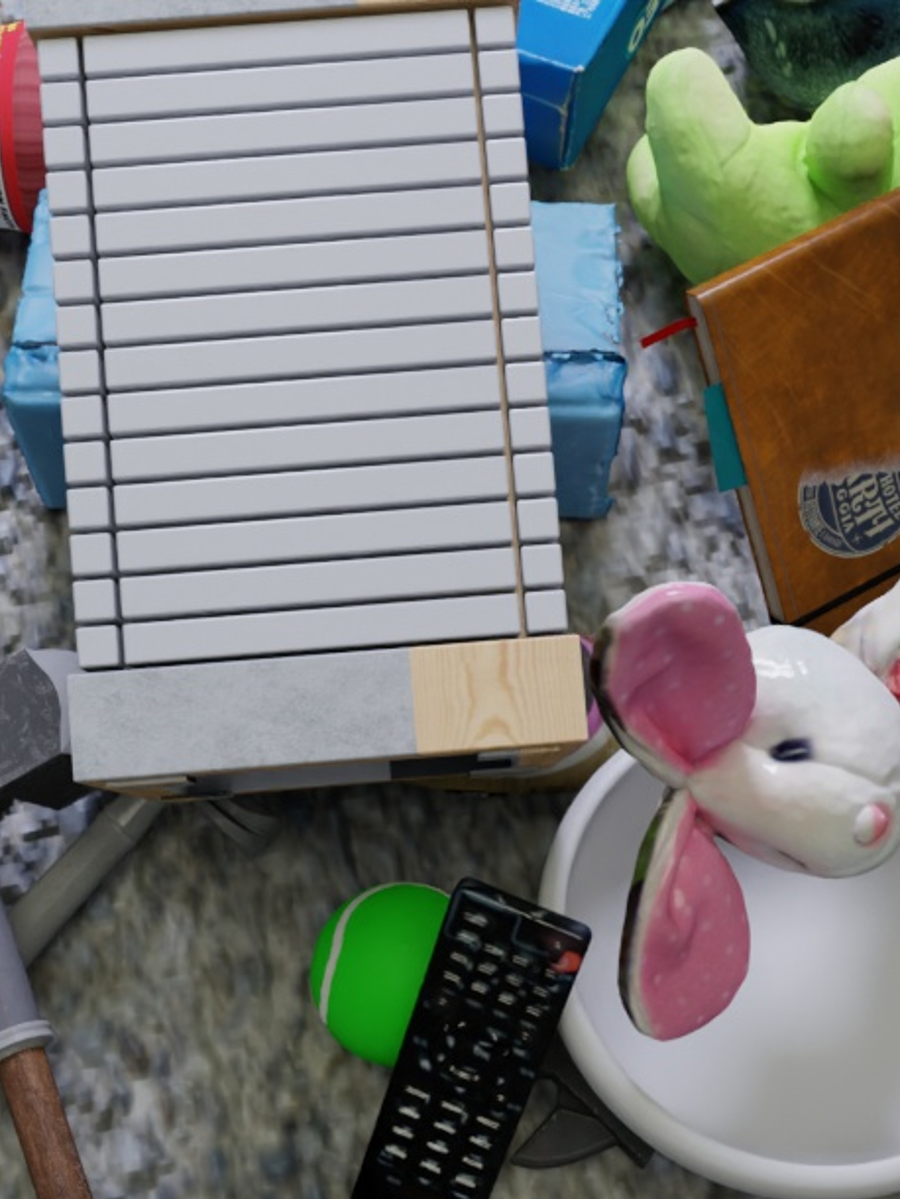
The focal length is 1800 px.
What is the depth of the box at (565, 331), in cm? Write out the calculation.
Opposite edges: (3, 362), (626, 370)
Real size ≈ 24.5 cm
Size in pixels = √((626 − 3)² + (370 − 362)²) = 623 px
Depth = focal length × real size / size in pixels = 1800 × 24.5 / 623 = 70.8 cm
